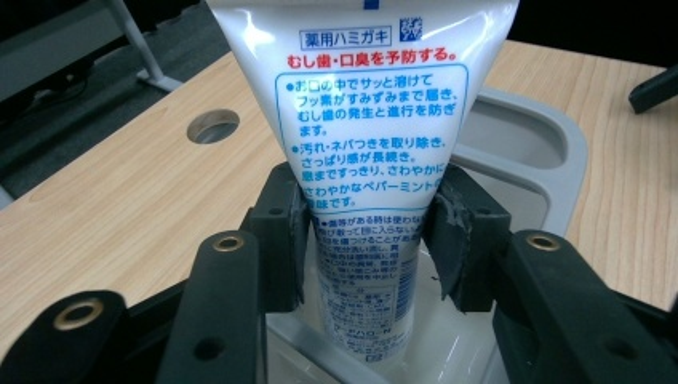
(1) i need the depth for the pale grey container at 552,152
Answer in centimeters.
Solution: Around 12.4 centimeters.
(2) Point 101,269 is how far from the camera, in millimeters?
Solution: Around 233 millimeters.
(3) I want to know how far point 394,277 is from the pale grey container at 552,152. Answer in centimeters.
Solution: Around 7.7 centimeters.
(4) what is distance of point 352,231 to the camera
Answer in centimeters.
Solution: Around 9.0 centimeters.
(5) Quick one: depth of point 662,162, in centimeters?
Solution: Around 24.6 centimeters.
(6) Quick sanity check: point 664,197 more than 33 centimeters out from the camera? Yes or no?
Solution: No.
